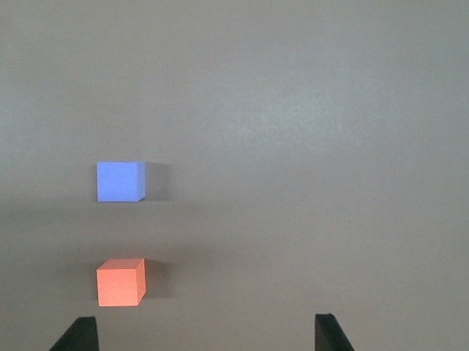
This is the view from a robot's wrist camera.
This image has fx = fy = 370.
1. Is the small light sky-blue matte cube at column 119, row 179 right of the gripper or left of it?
Left
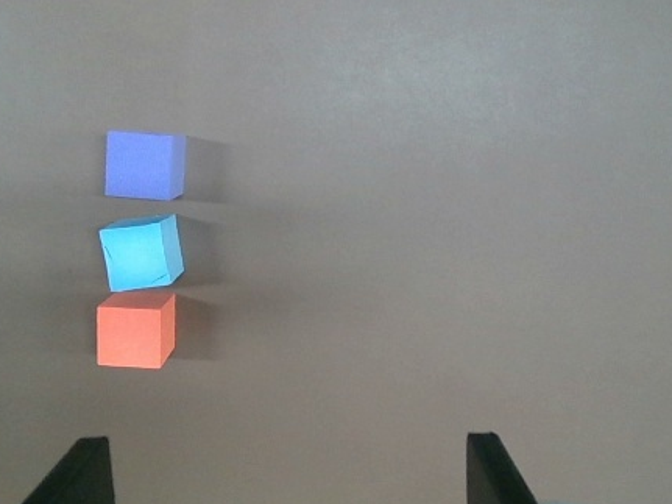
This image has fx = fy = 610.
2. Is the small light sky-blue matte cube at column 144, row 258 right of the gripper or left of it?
Left
